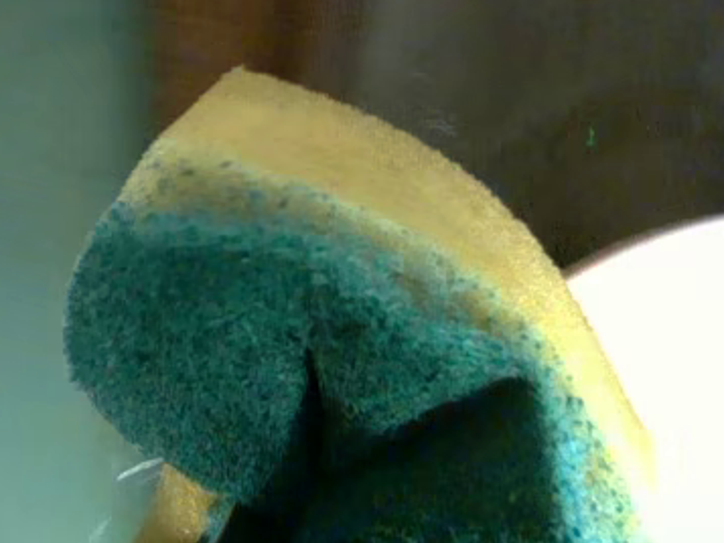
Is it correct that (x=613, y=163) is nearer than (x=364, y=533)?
No

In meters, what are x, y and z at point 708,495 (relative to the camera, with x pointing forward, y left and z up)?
(0.222, -0.112, -0.073)

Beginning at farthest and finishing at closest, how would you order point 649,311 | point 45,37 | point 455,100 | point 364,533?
point 649,311, point 455,100, point 45,37, point 364,533

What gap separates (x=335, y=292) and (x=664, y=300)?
144 mm

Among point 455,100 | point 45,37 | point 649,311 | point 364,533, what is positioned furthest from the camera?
point 649,311

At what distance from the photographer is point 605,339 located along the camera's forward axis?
19.3 cm

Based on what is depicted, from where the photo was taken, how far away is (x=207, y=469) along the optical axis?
0.082 m

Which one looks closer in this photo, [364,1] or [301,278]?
[301,278]

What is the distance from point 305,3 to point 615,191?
93 mm

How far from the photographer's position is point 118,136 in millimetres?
155

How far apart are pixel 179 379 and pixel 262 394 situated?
11 millimetres

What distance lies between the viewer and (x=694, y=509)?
22.3cm

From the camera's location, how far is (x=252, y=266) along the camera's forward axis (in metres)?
0.078

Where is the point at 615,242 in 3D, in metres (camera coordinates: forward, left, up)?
(0.184, -0.068, 0.008)

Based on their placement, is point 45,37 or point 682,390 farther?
point 682,390

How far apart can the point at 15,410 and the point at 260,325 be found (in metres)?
0.136

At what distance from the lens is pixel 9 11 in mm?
141

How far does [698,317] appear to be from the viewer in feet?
0.639

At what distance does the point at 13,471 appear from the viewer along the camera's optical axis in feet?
0.610

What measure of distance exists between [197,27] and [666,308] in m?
0.147

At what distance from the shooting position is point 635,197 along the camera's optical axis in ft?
0.590

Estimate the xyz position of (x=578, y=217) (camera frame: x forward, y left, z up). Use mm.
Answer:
(180, -57, 14)

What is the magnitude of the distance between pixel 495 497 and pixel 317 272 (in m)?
0.035
